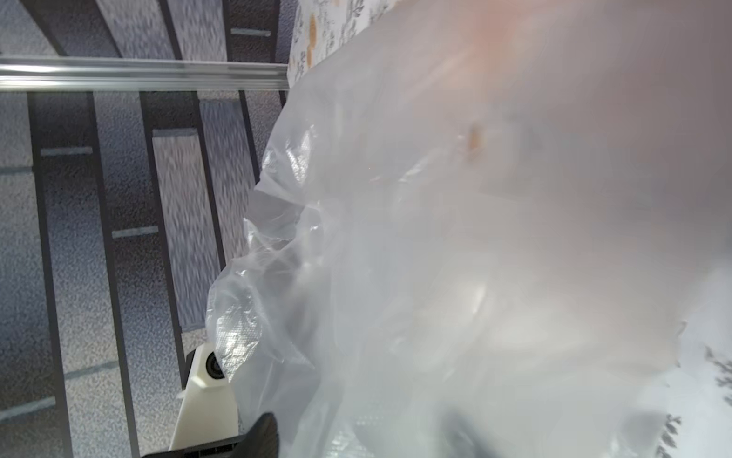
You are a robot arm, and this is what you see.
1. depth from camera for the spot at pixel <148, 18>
Looks like 21.3 inches.
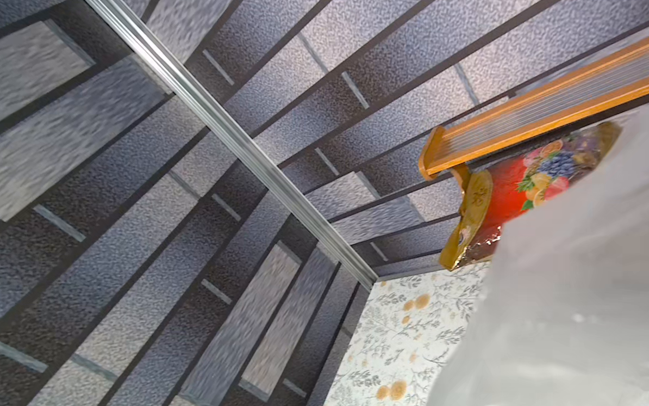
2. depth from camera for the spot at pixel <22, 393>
Looks like 23.6 inches.
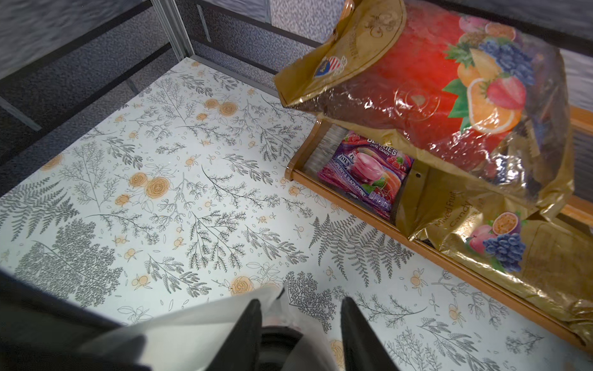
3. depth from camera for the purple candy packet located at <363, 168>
Looks like 13.7 inches.
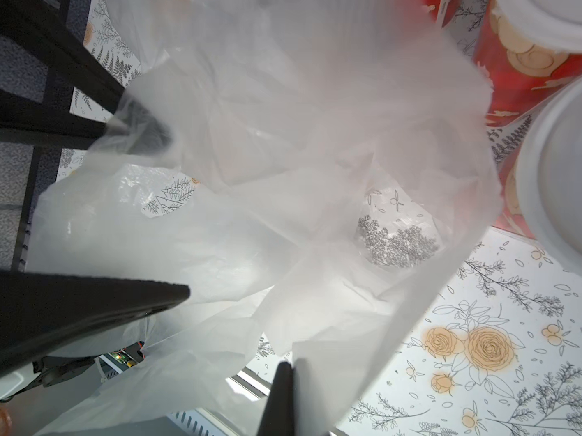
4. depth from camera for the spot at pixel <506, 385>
Looks like 10.3 inches.
